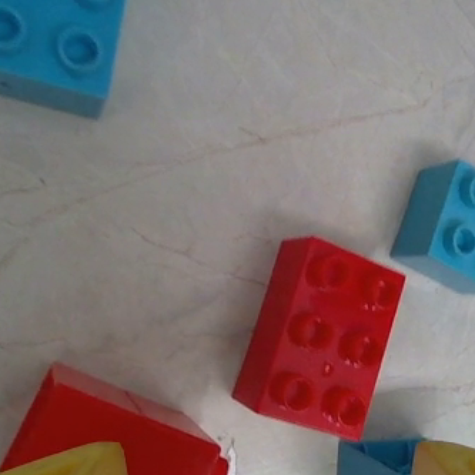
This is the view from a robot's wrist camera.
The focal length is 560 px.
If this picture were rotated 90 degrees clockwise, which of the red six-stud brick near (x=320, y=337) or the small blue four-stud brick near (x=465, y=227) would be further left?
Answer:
the red six-stud brick
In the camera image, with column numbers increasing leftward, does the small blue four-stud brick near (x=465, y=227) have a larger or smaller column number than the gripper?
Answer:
smaller
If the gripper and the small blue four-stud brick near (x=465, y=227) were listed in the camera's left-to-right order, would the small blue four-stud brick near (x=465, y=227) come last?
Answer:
yes
